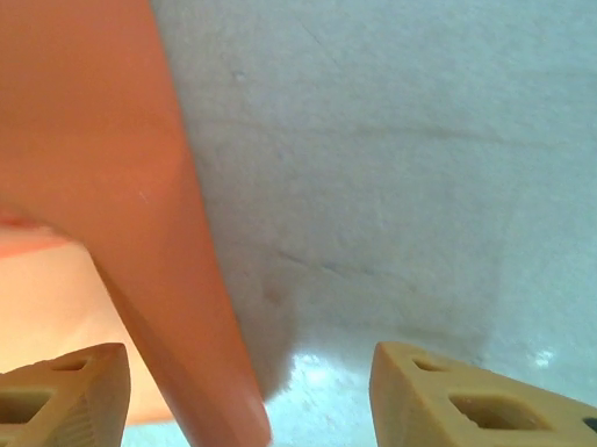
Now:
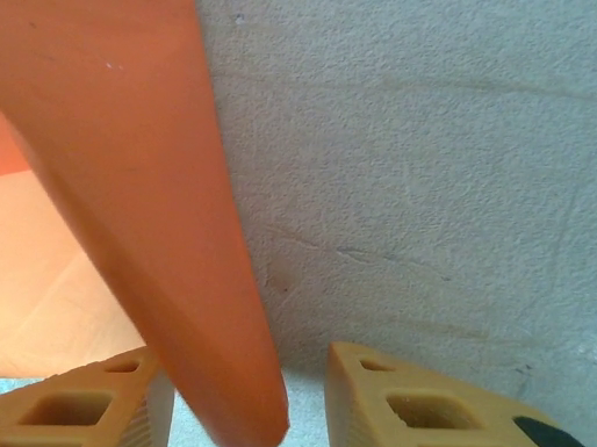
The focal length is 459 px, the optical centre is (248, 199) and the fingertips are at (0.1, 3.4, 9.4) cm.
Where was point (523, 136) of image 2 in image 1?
[468, 172]
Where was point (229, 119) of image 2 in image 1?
[230, 159]
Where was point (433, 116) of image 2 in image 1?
[398, 156]
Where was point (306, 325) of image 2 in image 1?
[296, 332]
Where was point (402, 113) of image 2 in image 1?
[373, 153]
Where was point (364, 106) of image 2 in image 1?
[342, 147]
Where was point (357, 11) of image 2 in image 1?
[336, 72]
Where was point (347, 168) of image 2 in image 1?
[330, 198]
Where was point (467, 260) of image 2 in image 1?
[428, 272]
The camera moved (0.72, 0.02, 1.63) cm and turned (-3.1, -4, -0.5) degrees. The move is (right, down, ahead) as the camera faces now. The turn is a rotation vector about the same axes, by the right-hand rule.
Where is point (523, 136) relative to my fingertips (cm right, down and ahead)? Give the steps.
Match in image 1: (468, 172)
Lens distortion: small
Without the rotation = (468, 172) rotated by (3.1, 4, 0.5) degrees = (510, 148)
Disparity in x = 510 - 523 = -13 px
Pixels from centre = 510 - 248 = 262 px
Depth = (focal length · move right - pixels from centre · move ahead) / disparity = (459 · 0.72 - 262 · 1.63) / (-13) = (330.48 - 427.06) / (-13) = -96.58 / (-13) = 7.4 cm
Right of the camera = (x - centre x) · depth / focal length = (523 - 248) · 7.4 / 459 = 4.4 cm
Down from the camera = (y - centre y) · depth / focal length = (136 - 199) · 7.4 / 459 = -1.0 cm
Offset = (right, down, depth) - fingertips = (4.4, -1.0, 7.4) - (0.1, 3.4, 9.4) = (4.3, -4.4, -2.0) cm
Would closing now pinch that exact spot? no
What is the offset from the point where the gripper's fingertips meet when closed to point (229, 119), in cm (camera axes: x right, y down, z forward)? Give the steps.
Match in image 1: (230, 159)
Lens distortion: small
Without the rotation = (230, 159) rotated by (3.1, 4, 0.5) degrees = (263, 134)
Disparity in x = 263 - 229 = 34 px
Pixels from centre = 263 - 248 = 15 px
Depth = (focal length · move right - pixels from centre · move ahead) / disparity = (459 · 0.72 - 15 · 1.63) / 34 = (330.48 - 24.45) / 34 = 306.03 / 34 = 9.0 cm
Right of the camera = (x - centre x) · depth / focal length = (229 - 248) · 9.0 / 459 = -0.4 cm
Down from the camera = (y - centre y) · depth / focal length = (119 - 199) · 9.0 / 459 = -1.6 cm
Offset = (right, down, depth) - fingertips = (-0.4, -1.6, 9.0) - (0.1, 3.4, 9.4) = (-0.5, -5.0, -0.4) cm
Would closing now pinch that exact spot? no
